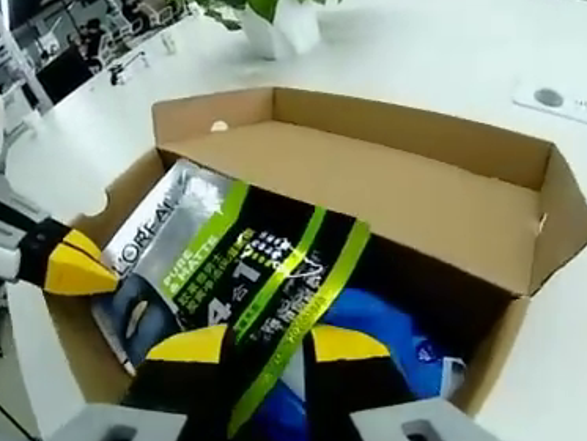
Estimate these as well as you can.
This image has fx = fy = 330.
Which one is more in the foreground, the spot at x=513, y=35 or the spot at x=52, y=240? the spot at x=52, y=240
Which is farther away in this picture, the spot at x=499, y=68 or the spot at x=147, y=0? the spot at x=147, y=0
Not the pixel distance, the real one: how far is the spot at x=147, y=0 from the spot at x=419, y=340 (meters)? 6.024m
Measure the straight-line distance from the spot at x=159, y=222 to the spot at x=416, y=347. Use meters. 0.163m
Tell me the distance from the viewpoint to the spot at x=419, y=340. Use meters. 0.147m
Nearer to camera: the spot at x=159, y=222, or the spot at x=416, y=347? the spot at x=416, y=347
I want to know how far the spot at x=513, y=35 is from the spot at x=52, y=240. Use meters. 0.651m
